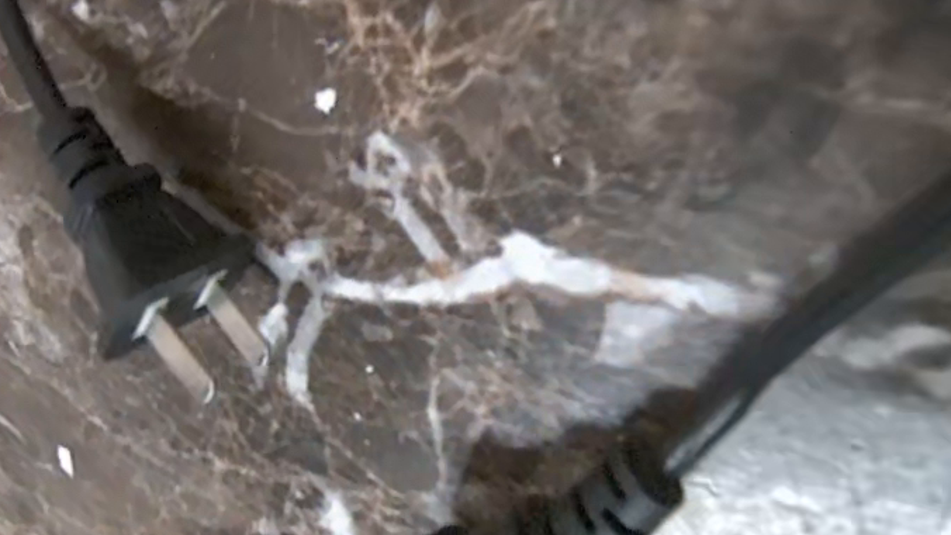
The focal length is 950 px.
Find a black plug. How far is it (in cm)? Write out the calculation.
Location: (162, 258)
Edge pixels: (87, 270), (235, 229)
Size in pixels = sqrt((235 - 87)^2 + (270 - 229)^2) = 154 px
Physical size: about 2.5 cm
Distance = focal length * physical size / size in pixels = 950 * 2.5 / 154 = 15.4 cm
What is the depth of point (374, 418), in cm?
16.2
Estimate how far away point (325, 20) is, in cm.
14.0
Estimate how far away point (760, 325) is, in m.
0.118
